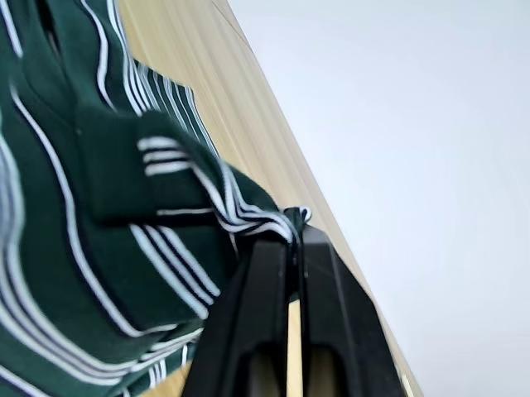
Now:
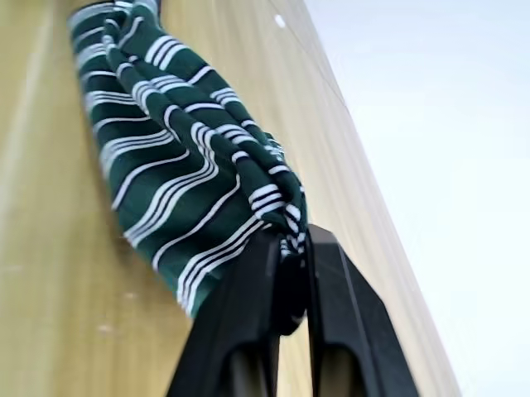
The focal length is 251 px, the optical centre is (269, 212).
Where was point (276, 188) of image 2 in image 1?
moved
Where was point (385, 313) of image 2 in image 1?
on the gripper
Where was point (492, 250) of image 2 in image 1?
[387, 184]
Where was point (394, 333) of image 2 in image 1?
on the gripper
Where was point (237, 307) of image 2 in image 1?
on the gripper
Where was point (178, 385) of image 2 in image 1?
on the gripper
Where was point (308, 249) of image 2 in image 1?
on the gripper
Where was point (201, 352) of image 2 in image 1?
on the gripper
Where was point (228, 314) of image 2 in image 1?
on the gripper
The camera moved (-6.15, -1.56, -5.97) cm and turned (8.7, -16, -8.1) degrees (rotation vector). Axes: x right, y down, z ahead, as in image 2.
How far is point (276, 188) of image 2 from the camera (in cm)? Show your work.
In image 1: it moved, so can't triangulate
Depth by eye ≈ 9.3 cm
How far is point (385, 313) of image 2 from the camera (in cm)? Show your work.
In image 1: it moves with the camera, so can't triangulate
Depth by eye ≈ 6.0 cm
